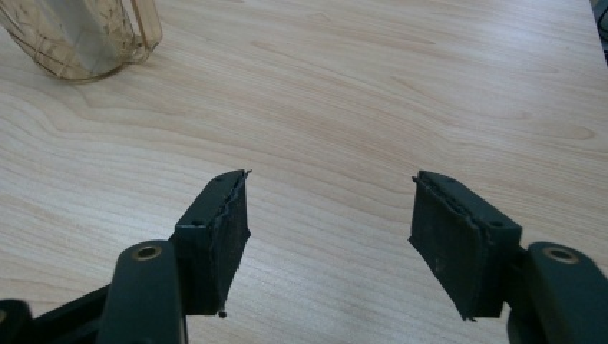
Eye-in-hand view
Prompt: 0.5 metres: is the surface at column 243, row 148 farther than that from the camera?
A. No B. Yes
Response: A. No

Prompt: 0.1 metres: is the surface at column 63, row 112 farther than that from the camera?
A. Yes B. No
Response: A. Yes

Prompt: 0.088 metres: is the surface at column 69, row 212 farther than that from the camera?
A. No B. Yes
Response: B. Yes

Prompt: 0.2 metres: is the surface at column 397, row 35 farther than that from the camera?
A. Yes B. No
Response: A. Yes

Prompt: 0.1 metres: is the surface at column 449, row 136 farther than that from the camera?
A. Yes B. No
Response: A. Yes

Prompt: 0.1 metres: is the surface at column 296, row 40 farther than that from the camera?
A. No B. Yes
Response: B. Yes

